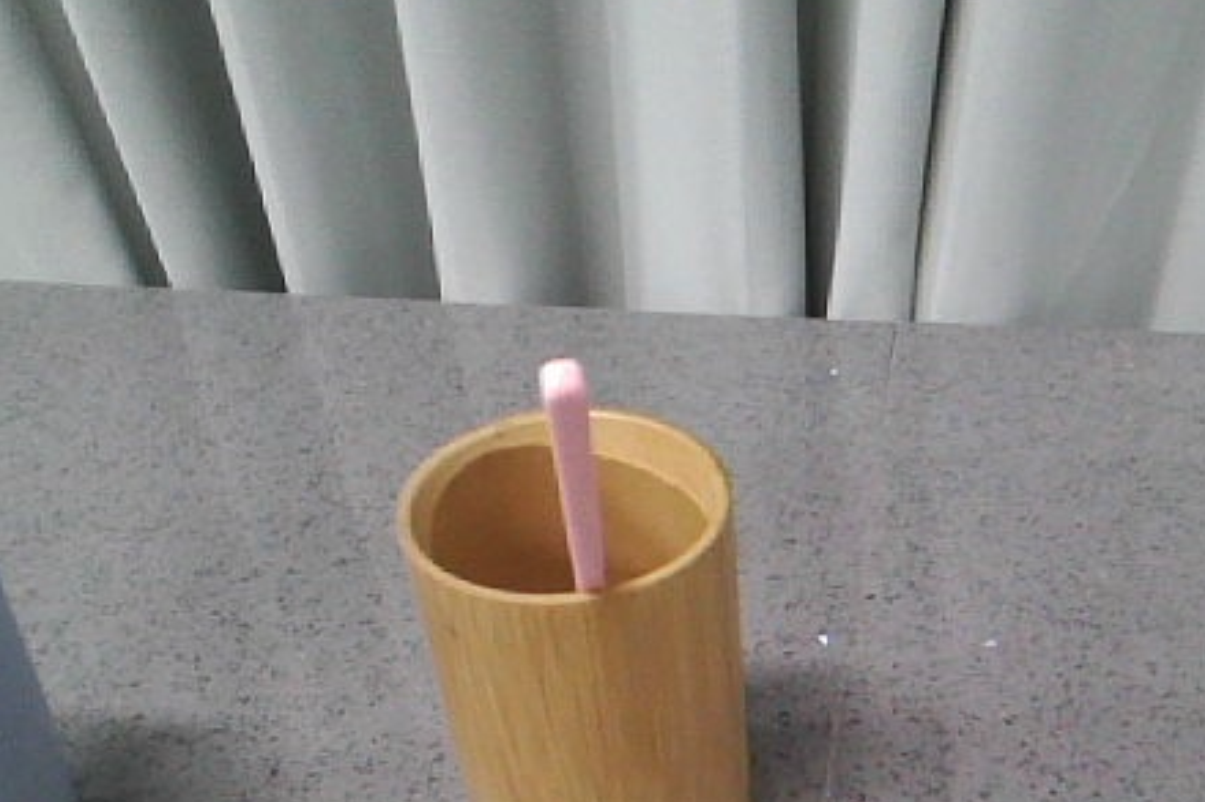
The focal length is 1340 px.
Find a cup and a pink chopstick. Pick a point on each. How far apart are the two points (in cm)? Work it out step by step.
Cup: at (598, 707), depth: about 31.3 cm
Pink chopstick: at (560, 379), depth: about 21.9 cm
Gap in the image plane: about 6.5 cm
Depth gap = 31.3 - 21.9 = 9.4 cm
Total distance = sqrt(gap in the image plane^2 + depth gap^2) = sqrt(6.5^2 + 9.4^2) = 11.4 cm
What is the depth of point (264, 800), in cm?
42.4
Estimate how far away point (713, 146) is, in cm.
62.3
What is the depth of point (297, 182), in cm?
66.9
